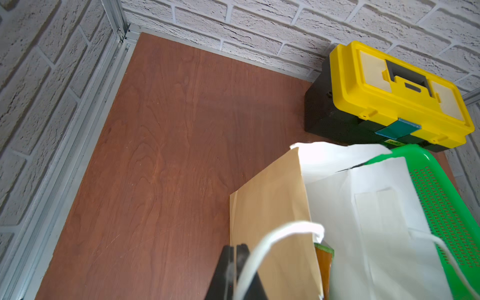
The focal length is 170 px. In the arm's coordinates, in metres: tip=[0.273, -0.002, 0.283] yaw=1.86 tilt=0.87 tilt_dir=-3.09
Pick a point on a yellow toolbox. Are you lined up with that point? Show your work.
Yellow toolbox: at (374, 99)
Spot straight below the gripper: (200, 228)
Error right in the picture: about 0.325 m
Error up in the picture: about 0.237 m
Picture right, in the arm's axes = (cos(yaw), sin(yaw)) = (cos(1.86), sin(1.86)) = (-0.285, 0.958)
Picture up, in the arm's axes = (-sin(yaw), cos(yaw)) = (-0.958, -0.285)
Move = error right * picture right + error up * picture up = 0.325 * (-0.285, 0.958) + 0.237 * (-0.958, -0.285) = (-0.320, 0.244) m
Target = tip + move = (0.273, -0.002) + (-0.320, 0.244) = (-0.047, 0.242) m
Distance to move = sqrt((-0.320)^2 + 0.244^2) = 0.402 m
Lined up (within 0.02 m)? 0.402 >= 0.02, so no
